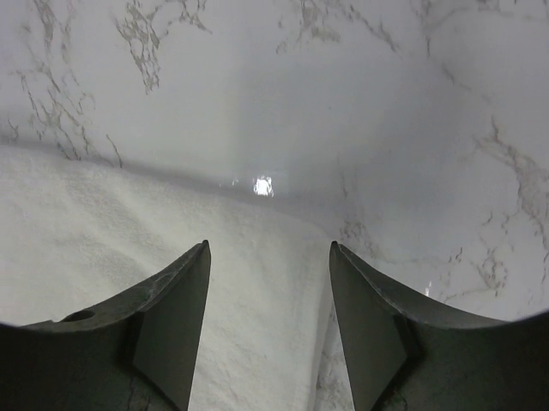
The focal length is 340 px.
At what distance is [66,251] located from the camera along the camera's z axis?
24.0cm

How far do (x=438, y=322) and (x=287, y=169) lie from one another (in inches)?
5.12

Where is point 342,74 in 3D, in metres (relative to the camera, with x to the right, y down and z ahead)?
(0.035, -0.065, 0.166)

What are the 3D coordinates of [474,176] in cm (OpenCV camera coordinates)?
(9.4, -1.4, 15.5)

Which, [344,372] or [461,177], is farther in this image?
[344,372]

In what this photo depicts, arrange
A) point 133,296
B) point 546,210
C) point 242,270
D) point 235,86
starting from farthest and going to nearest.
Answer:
point 242,270 → point 235,86 → point 546,210 → point 133,296

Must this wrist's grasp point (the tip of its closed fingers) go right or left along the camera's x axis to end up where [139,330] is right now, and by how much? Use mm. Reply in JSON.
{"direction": "left", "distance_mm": 27}

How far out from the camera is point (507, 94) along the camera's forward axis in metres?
0.144

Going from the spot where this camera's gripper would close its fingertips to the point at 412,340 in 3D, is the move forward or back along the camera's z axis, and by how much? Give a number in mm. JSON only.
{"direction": "back", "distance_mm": 85}

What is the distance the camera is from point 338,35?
16.3cm

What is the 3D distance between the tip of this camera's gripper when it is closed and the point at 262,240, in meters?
0.053

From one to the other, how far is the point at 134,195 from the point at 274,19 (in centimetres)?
13.8

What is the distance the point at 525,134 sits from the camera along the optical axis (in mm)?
145

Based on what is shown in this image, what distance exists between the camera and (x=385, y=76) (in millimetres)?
159

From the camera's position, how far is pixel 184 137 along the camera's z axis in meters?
0.206

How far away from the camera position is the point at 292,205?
19.1 centimetres

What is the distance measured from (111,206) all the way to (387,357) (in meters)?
0.203

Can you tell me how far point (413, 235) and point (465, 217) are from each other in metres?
0.025

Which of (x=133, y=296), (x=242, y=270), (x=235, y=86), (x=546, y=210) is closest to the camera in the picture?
(x=133, y=296)

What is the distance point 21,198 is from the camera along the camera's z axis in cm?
23.8

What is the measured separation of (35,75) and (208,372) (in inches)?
9.65

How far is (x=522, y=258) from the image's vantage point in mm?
155

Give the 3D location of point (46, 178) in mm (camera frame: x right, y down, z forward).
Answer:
(-154, -19, 226)

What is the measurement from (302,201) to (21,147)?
0.219 metres

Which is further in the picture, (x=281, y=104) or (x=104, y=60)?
(x=104, y=60)

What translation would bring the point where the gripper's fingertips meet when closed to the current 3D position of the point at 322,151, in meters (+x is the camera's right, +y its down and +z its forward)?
(0.028, -0.050, 0.029)

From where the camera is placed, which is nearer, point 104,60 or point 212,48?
point 212,48
